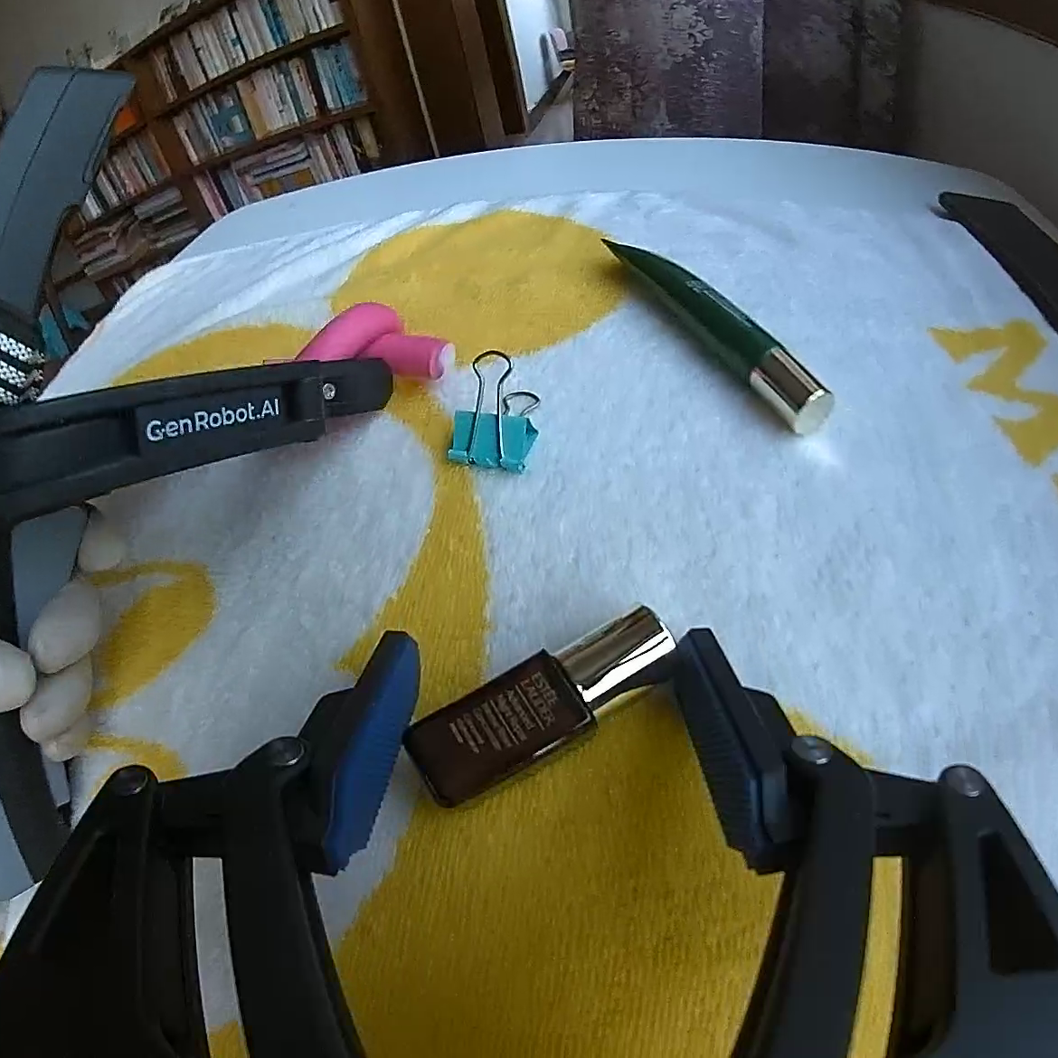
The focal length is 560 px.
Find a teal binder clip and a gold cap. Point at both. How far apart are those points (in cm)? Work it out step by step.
Teal binder clip: pixel (498, 439), depth ≈ 16.7 cm
Gold cap: pixel (613, 659), depth ≈ 11.2 cm
Gap across the image ≈ 5.9 cm
Depth gap = 16.7 - 11.2 = 5.5 cm
Distance = sqrt(gap across the image^2 + depth gap^2) = sqrt(5.9^2 + 5.5^2) = 8.1 cm
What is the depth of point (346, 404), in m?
0.17
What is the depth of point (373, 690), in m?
0.10
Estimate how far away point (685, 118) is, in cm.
50.9
